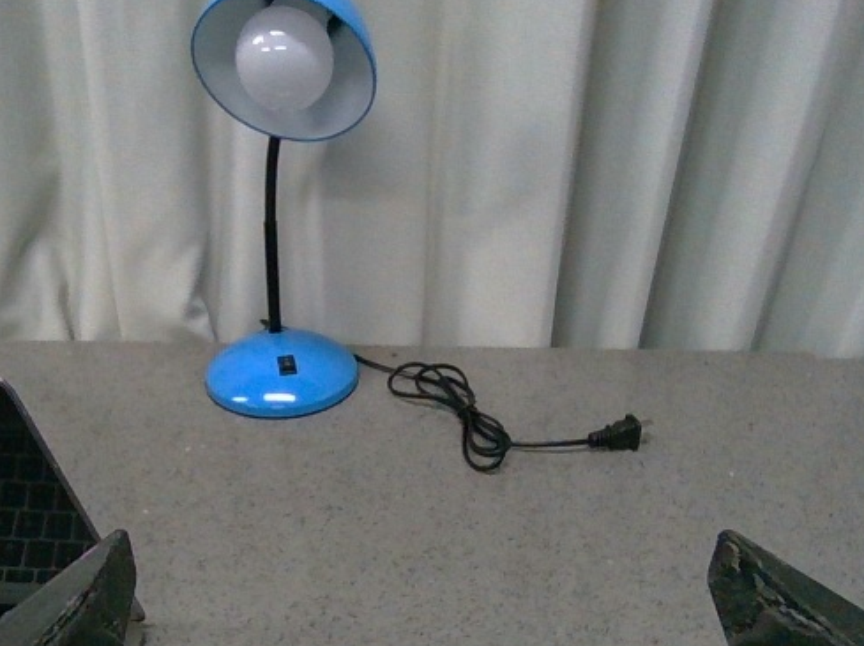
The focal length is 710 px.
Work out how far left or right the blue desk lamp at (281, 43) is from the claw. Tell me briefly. About 0.05 m left.
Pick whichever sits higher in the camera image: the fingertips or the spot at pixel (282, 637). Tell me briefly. In the camera image, the fingertips appear higher than the spot at pixel (282, 637).
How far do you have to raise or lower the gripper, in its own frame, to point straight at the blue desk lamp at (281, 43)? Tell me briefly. The gripper should go 0.04 m up.
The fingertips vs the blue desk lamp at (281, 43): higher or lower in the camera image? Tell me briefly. In the camera image, the fingertips appear lower than the blue desk lamp at (281, 43).
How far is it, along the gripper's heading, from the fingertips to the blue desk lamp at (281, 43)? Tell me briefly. 0.37 m ahead.
